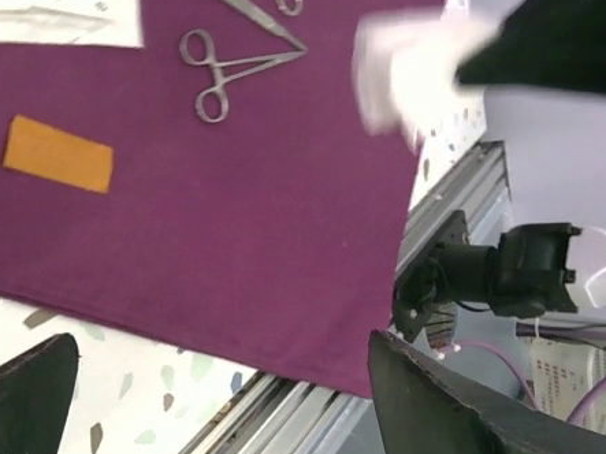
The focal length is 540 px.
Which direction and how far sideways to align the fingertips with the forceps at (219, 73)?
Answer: The TCP must translate sideways to align with the forceps at (219, 73), by 11 millimetres left.
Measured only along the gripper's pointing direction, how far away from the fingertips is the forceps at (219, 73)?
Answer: The forward offset of the forceps at (219, 73) from the gripper's fingertips along the gripper's pointing direction is 234 millimetres.
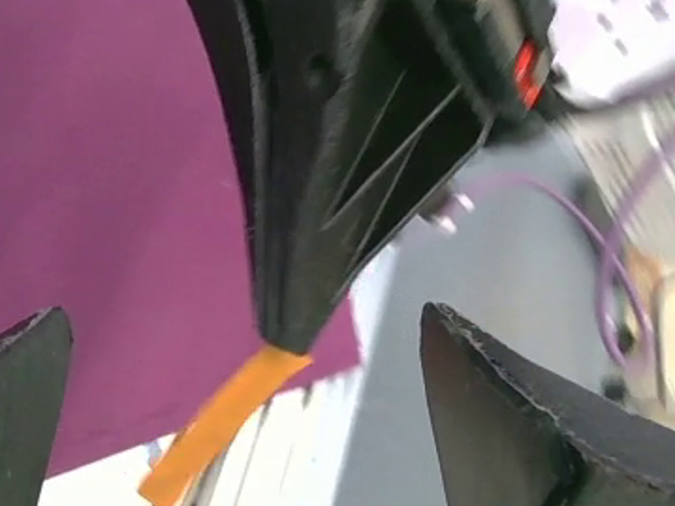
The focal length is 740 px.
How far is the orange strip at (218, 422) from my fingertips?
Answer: The gap from the gripper tips to the orange strip at (218, 422) is around 53 millimetres.
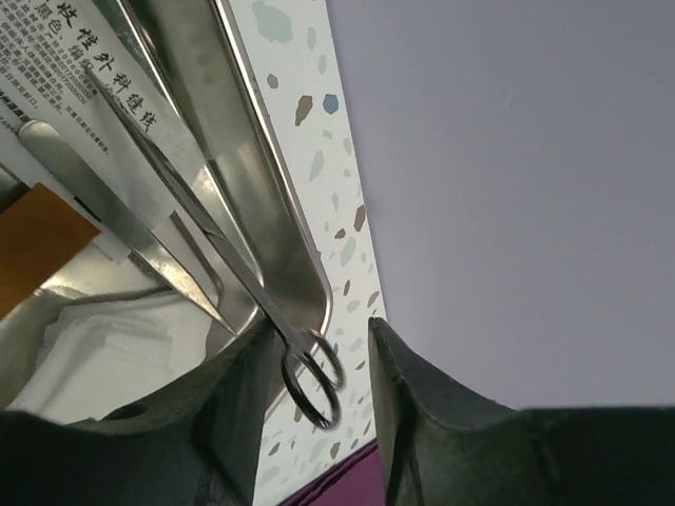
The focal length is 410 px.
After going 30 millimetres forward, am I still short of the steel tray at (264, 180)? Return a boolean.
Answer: true
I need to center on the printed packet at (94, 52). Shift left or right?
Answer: The printed packet at (94, 52) is positioned to the gripper's left.
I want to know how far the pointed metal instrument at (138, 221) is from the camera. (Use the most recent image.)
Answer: Along the camera's viewing axis, the pointed metal instrument at (138, 221) is 160 millimetres out.
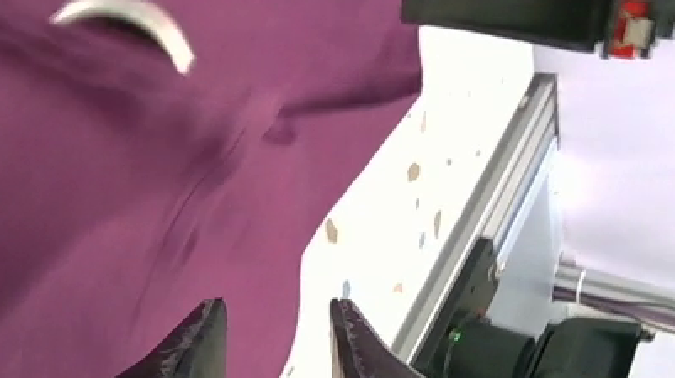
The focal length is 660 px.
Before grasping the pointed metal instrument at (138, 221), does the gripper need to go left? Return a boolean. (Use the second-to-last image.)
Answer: true
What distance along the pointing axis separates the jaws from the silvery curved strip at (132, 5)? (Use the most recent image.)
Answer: In the gripper's forward direction, the gap from the tips to the silvery curved strip at (132, 5) measures 115 millimetres.
